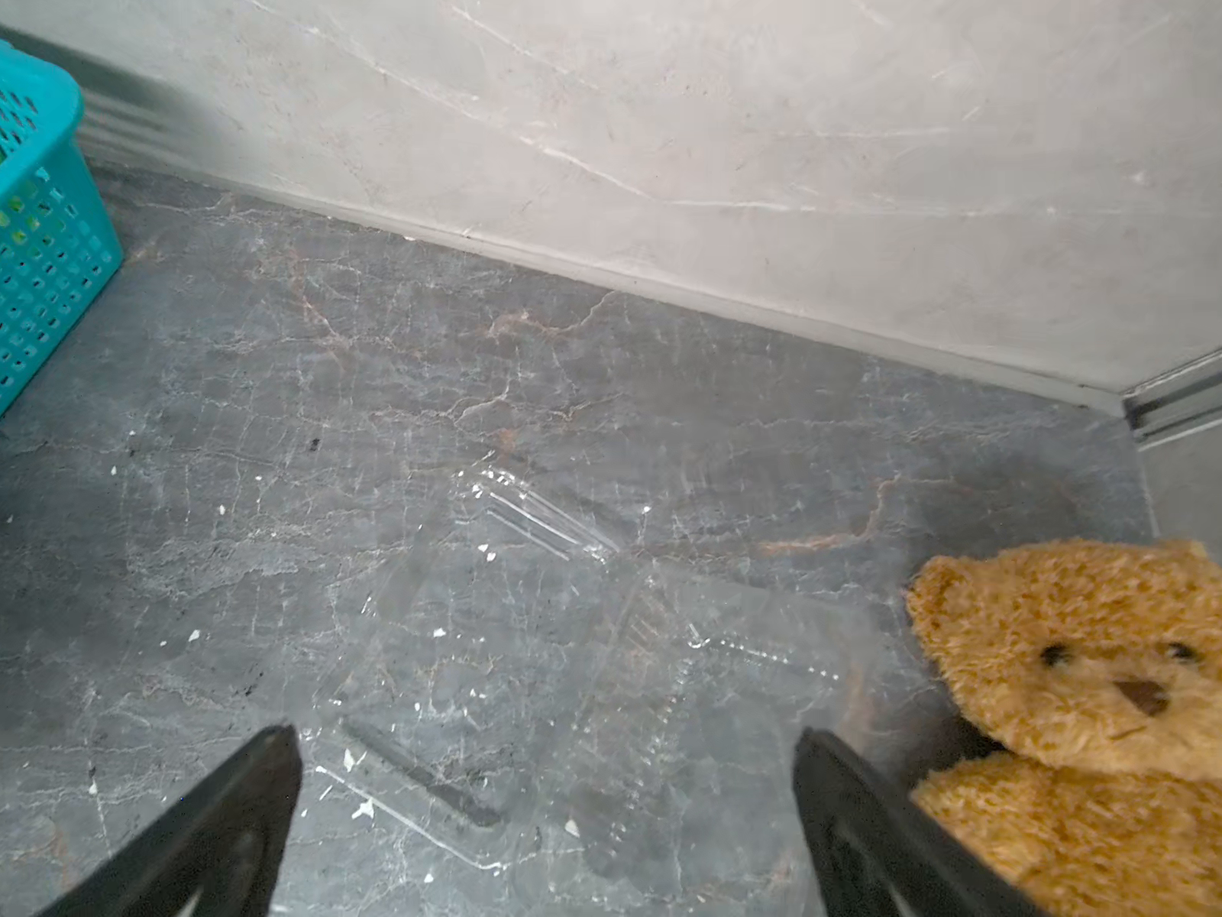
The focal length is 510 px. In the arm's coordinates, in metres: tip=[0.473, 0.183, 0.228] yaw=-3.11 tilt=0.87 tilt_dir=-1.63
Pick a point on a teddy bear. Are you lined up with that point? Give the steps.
Teddy bear: pixel (1113, 657)
Going straight down, the gripper lands at: (518, 715)
Gap right in the picture ~ 0.286 m
Gap up in the picture ~ 0.027 m
Picture right, in the arm's axes = (cos(yaw), sin(yaw)) = (cos(-3.11), sin(-3.11)) = (-1.000, -0.032)
Picture up, in the arm's axes = (-sin(yaw), cos(yaw)) = (0.032, -1.000)
Move = gap right * picture right + gap up * picture up = 0.286 * (-1.000, -0.032) + 0.027 * (0.032, -1.000) = (-0.285, -0.036) m
New position = tip + move = (0.473, 0.183) + (-0.285, -0.036) = (0.188, 0.147) m
Length of the move = sqrt((-0.285)**2 + (-0.036)**2) = 0.287 m
Lined up (within 0.02 m)? 0.287 >= 0.02, so no
